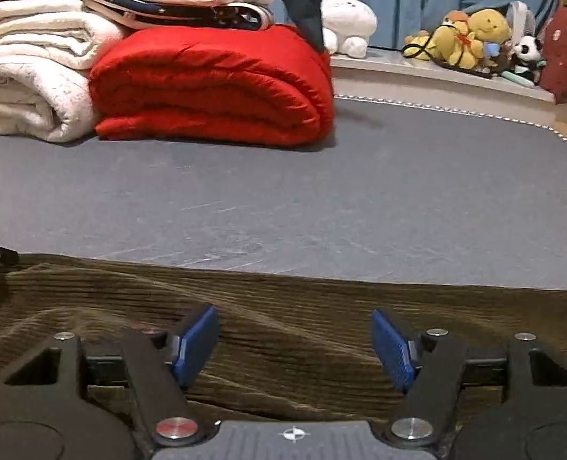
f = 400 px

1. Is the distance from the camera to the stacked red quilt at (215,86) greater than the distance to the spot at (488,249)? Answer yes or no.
yes
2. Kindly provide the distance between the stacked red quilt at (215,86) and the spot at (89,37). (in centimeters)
39.7 centimetres
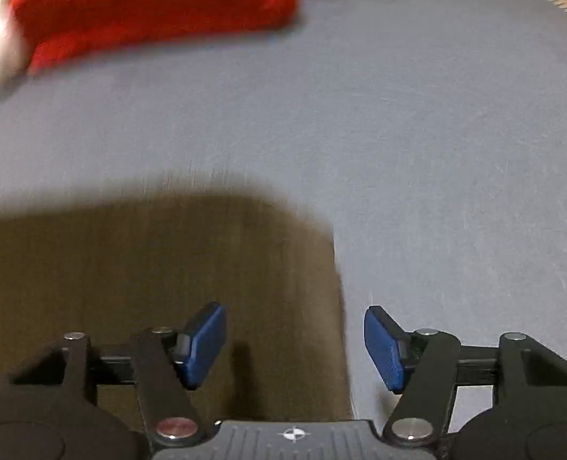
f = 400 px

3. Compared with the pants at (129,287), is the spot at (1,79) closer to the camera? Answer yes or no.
no
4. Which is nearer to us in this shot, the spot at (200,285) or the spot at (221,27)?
the spot at (200,285)
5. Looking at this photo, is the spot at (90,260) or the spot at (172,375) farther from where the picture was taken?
the spot at (90,260)
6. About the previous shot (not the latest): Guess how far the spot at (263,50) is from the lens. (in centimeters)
80.1 centimetres
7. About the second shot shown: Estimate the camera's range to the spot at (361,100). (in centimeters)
47.5 centimetres
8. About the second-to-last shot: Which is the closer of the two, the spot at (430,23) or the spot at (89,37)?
the spot at (89,37)
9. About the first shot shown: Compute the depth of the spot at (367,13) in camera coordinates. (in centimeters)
125.0 centimetres
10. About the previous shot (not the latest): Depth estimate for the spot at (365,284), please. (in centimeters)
38.0 centimetres
